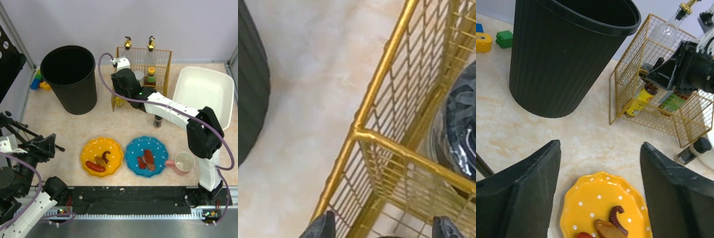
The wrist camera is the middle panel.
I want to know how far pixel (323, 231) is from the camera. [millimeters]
127
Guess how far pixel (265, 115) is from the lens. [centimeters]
34.4
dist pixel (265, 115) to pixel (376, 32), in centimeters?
10.0
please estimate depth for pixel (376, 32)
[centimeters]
35.7
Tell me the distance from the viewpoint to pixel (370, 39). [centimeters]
35.5
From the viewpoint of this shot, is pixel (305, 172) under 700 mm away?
yes
